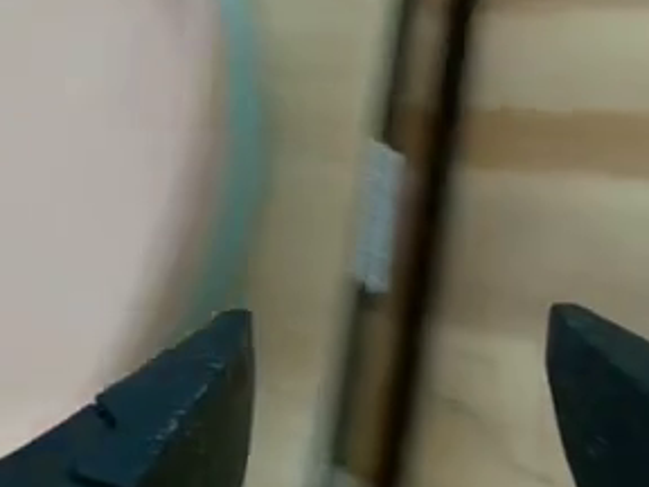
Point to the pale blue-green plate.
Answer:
[239,77]

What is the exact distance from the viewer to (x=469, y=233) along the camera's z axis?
0.20 m

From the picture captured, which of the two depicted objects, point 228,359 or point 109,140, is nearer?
point 228,359

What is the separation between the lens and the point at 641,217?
0.18 m

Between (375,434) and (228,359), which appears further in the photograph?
(375,434)

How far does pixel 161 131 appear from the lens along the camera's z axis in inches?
7.65

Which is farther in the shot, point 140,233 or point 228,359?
point 140,233

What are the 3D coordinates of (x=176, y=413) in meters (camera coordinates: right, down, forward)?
(-0.014, 0.016, 0.071)

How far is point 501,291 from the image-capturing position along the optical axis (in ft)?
0.64

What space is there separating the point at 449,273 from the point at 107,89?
110 mm

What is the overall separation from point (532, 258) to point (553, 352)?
3.71 inches

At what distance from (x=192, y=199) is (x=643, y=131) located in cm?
11.3

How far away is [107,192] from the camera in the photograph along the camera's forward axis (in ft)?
0.67

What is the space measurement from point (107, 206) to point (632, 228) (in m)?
0.14

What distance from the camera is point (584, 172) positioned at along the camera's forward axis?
0.614 feet

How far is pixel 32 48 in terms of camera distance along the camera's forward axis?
0.740 feet

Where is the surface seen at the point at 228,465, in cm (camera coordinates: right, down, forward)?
(-1.1, 2.6, 8.8)

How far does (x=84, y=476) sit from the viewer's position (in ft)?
0.20
